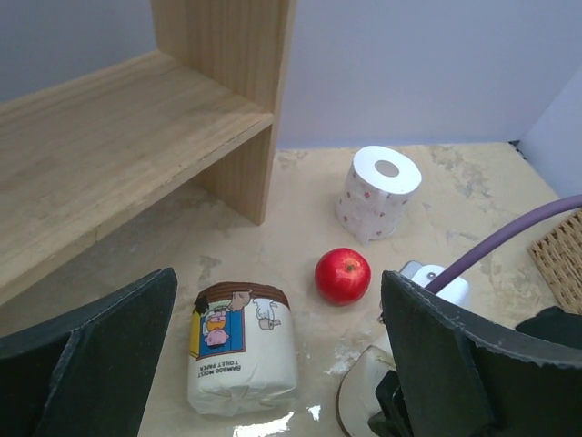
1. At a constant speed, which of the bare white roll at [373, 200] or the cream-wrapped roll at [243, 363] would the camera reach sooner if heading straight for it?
the cream-wrapped roll
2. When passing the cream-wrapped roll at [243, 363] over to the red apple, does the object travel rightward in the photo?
yes
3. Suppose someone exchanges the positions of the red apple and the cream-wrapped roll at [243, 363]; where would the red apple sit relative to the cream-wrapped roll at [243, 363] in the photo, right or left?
left
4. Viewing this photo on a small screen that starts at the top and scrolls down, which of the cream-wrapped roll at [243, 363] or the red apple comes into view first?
the red apple
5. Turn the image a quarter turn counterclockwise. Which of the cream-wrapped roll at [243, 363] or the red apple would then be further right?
the cream-wrapped roll
